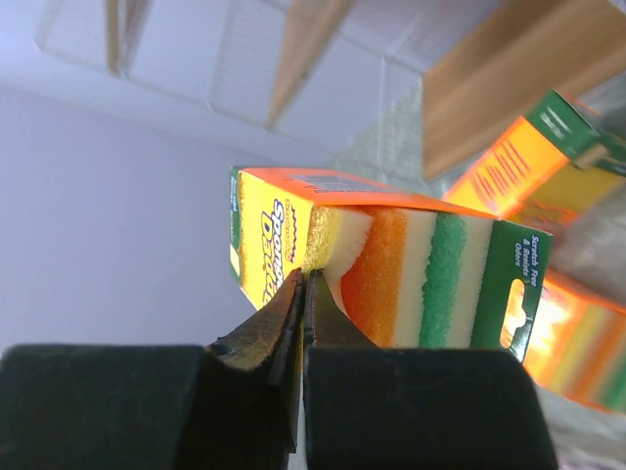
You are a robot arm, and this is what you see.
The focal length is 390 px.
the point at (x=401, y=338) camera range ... 146 mm
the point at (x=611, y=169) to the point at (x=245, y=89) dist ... 601 mm
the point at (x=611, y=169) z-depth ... 299 mm
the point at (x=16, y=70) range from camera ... 735 mm
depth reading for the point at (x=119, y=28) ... 333 mm
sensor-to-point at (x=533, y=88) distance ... 403 mm
